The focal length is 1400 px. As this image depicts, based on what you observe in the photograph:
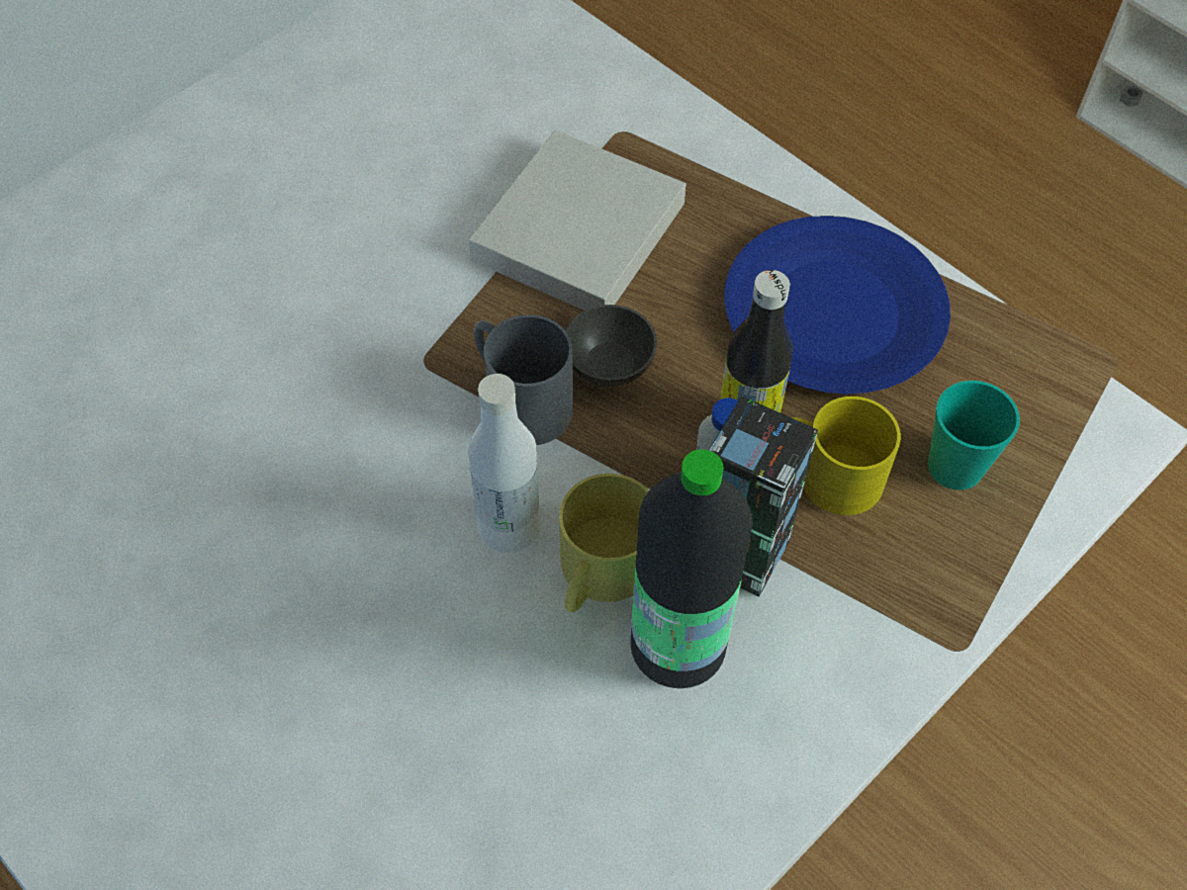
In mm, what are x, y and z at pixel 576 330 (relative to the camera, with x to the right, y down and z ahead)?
(-18, -117, 1439)

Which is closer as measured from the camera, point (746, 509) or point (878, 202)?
point (746, 509)

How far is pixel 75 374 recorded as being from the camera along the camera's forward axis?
1441 millimetres

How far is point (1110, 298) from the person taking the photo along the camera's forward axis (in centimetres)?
266.8

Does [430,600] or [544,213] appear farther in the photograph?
[544,213]

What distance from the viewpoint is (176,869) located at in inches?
46.14

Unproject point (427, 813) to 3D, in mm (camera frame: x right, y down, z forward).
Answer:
(-142, 315, 1199)

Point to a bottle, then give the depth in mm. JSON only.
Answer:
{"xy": [503, 470], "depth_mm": 1211}

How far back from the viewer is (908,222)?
2767mm

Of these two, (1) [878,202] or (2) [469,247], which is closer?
(2) [469,247]

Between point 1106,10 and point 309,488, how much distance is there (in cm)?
244.6

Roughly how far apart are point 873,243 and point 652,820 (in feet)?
2.22

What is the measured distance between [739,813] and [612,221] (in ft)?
2.11

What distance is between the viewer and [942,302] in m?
1.47

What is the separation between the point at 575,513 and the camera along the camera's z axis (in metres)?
1.31

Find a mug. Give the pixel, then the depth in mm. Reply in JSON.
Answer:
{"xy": [602, 533], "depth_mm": 1340}

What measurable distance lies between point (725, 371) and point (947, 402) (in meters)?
0.21

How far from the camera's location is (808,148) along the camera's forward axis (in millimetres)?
2870

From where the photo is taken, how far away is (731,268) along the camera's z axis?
1491 millimetres
